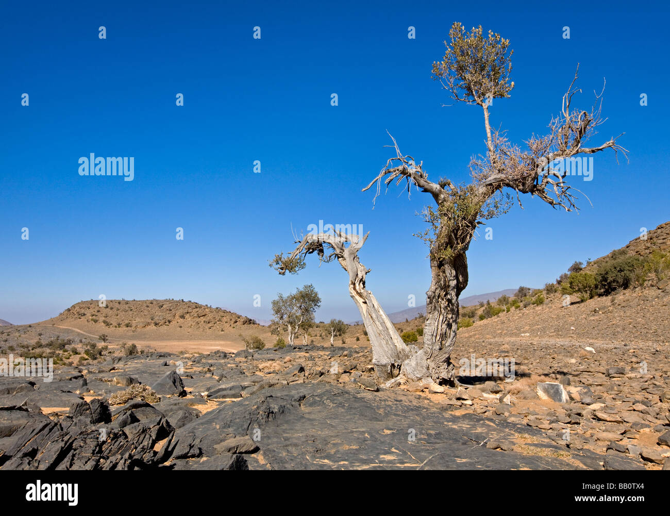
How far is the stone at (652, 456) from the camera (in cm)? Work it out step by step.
Edge pixels: (640, 452), (664, 459)
Actual size: about 38.8 cm
Size in the image = sqrt((664 - 640)^2 + (459 - 452)^2) = 25 px
Focal length: about 390 px
Depth = focal length * actual size / size in the image = 390 * 38.8 / 25 = 605.3 cm
